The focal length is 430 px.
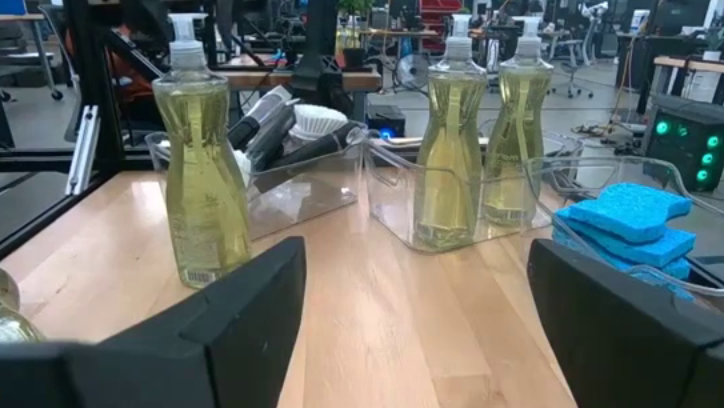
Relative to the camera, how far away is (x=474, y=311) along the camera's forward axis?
40.9 centimetres

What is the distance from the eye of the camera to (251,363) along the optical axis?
73 mm

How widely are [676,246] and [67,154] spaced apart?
89.0 centimetres

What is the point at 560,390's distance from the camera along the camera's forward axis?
0.321m

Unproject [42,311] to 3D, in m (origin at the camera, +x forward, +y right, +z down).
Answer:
(0.404, -0.292, 0.098)

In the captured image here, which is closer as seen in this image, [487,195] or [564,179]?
[487,195]

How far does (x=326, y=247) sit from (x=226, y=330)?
0.458m

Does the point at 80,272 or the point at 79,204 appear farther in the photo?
the point at 79,204

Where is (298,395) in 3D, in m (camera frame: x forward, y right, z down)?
(0.318, -0.046, 0.139)

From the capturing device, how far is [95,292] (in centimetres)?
43.0

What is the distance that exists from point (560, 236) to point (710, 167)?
121.45 inches

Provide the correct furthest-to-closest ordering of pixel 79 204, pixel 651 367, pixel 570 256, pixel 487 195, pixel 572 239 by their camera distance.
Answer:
pixel 79 204 → pixel 487 195 → pixel 572 239 → pixel 570 256 → pixel 651 367

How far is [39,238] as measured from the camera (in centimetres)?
53.3

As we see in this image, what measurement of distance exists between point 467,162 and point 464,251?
10.8 cm

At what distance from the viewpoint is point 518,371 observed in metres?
0.338

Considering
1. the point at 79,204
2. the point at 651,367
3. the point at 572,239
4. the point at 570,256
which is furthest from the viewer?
the point at 79,204

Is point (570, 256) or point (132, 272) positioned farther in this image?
point (132, 272)

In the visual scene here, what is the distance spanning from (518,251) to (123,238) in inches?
18.80

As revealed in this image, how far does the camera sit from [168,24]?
1.315 feet

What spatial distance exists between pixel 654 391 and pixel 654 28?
409.5 cm

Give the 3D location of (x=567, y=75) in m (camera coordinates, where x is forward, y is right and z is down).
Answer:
(4.208, 2.056, -1.288)

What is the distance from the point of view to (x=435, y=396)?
0.317m

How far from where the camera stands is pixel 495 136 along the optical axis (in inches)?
20.56
